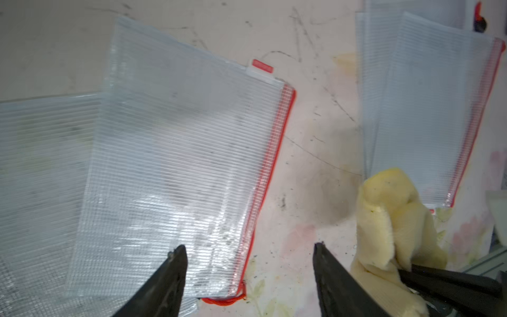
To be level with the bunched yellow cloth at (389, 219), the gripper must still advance 4.6 centimetres.
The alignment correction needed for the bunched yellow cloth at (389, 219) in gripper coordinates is 11.6 centimetres right and 2.4 centimetres down.
